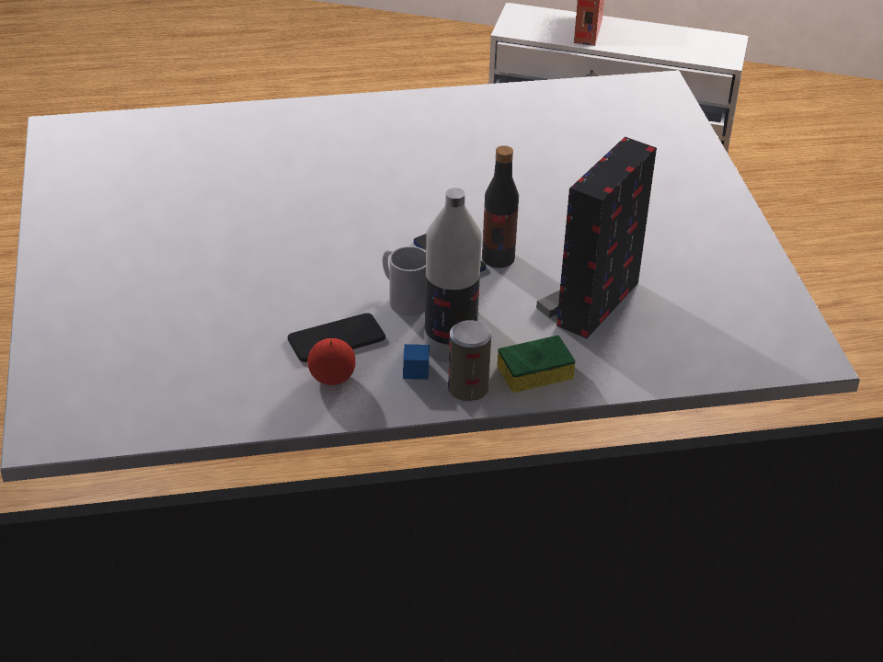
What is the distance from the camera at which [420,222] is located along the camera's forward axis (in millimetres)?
2732

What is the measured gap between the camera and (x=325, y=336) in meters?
2.46

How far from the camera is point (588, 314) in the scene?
2.45 m

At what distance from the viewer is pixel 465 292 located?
2.34 meters

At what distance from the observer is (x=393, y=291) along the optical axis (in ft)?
8.22

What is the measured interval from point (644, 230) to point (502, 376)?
371 millimetres

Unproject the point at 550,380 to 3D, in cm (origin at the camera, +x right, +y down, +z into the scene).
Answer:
(17.8, 8.0, 238.6)

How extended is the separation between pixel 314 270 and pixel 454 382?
1.367ft

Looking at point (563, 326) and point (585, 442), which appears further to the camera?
point (585, 442)

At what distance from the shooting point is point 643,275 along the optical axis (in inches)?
103.29

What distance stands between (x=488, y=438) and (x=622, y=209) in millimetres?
1287

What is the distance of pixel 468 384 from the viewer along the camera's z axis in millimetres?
2330

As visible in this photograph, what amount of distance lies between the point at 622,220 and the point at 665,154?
0.56m

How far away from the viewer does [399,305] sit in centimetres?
251.4

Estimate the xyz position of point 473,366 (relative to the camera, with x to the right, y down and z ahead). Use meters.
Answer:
(0.050, 0.056, 2.305)

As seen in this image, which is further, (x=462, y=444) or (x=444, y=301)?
(x=462, y=444)

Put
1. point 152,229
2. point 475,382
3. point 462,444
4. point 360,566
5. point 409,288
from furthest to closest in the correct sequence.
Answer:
point 462,444, point 152,229, point 409,288, point 475,382, point 360,566

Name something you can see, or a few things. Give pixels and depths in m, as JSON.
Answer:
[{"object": "mug", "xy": [406, 279], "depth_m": 2.472}, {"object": "block", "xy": [549, 304], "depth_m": 2.526}]
